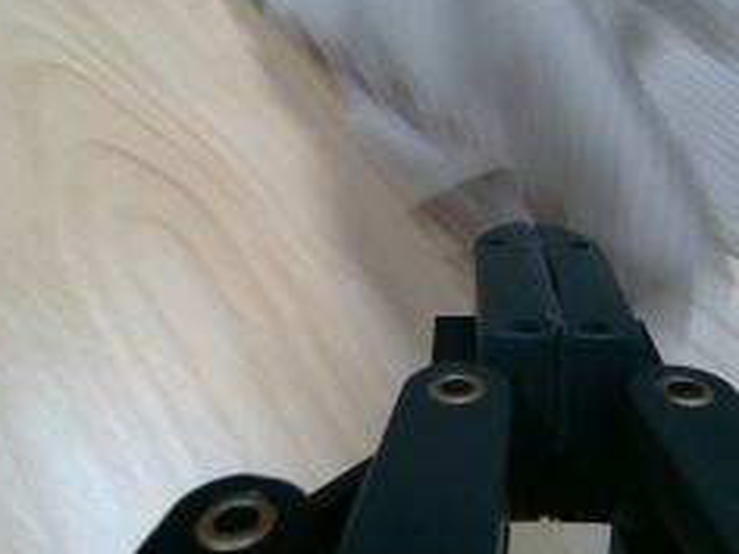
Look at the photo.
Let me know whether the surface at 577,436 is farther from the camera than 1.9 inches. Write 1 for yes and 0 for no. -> 1
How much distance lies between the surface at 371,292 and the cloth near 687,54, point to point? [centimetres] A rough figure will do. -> 10 centimetres
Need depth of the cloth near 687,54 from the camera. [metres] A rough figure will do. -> 0.15 metres
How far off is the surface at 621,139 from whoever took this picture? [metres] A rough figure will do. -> 0.11 metres
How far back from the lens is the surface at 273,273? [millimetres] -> 137 millimetres
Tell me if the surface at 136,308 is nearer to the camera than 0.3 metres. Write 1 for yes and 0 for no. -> 1
